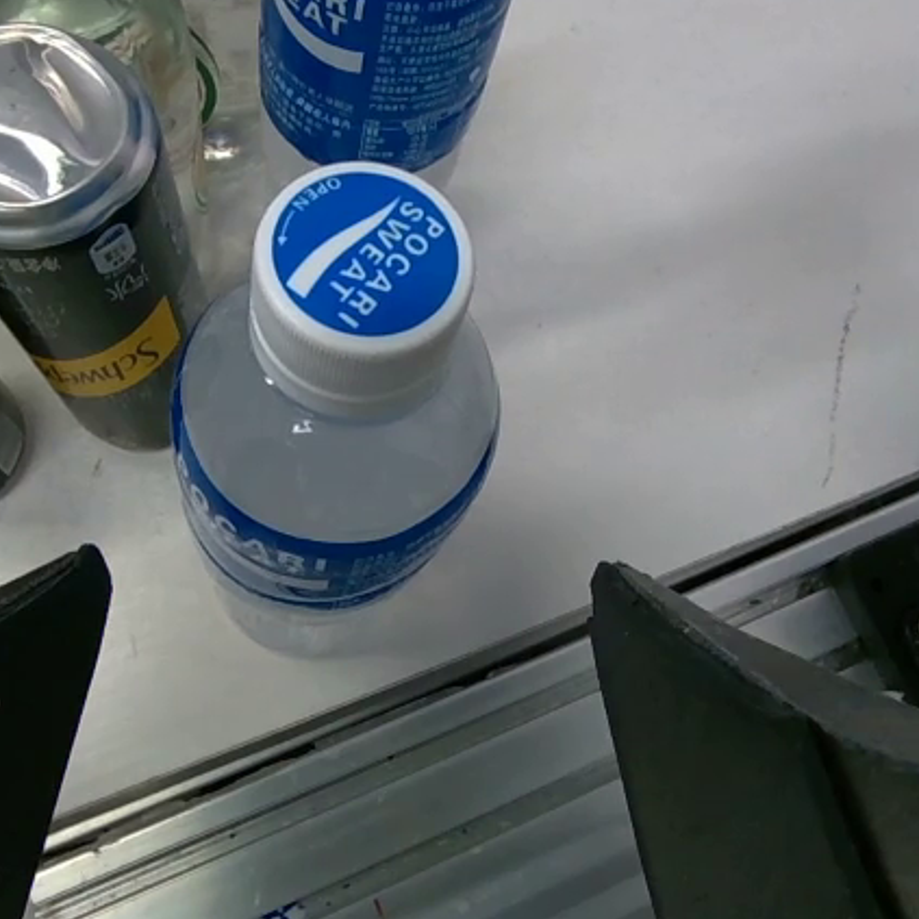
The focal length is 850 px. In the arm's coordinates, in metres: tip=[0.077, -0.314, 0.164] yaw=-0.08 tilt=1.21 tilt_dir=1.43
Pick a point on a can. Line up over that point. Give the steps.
Can: pixel (31, 161)
Going straight down, the gripper lands at: (340, 585)
Gap right in the image ≈ -0.066 m
Gap up in the image ≈ 0.085 m
Image right, in the arm's axes = (cos(yaw), sin(yaw)) = (cos(-0.08), sin(-0.08)) = (0.997, -0.080)
Image up, in the arm's axes = (-sin(yaw), cos(yaw)) = (0.080, 0.997)
Move = gap right × image right + gap up × image up = -0.066 × (0.997, -0.080) + 0.085 × (0.080, 0.997) = (-0.059, 0.090) m
Target = tip + move = (0.077, -0.314) + (-0.059, 0.090) = (0.018, -0.224) m
Length of the move = √((-0.059)² + 0.090²) = 0.108 m
Lined up before the move (within 0.02 m)? 0.108 ≥ 0.02, so no
